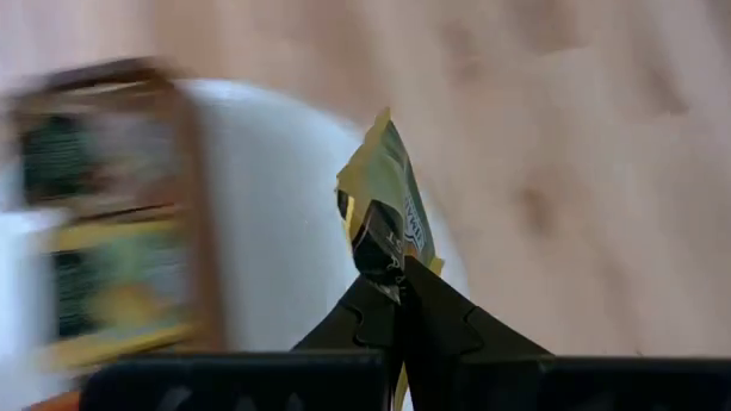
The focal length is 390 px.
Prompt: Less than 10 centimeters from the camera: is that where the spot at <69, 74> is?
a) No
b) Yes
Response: a) No

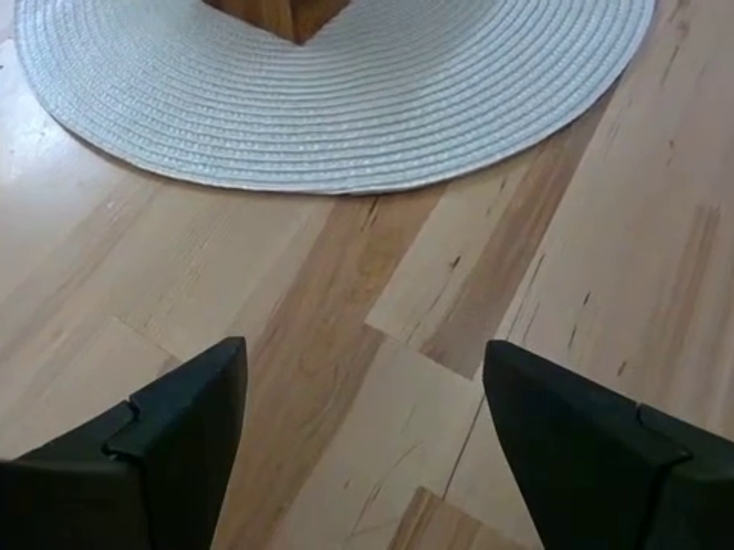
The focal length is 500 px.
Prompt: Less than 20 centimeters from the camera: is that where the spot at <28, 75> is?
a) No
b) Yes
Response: a) No

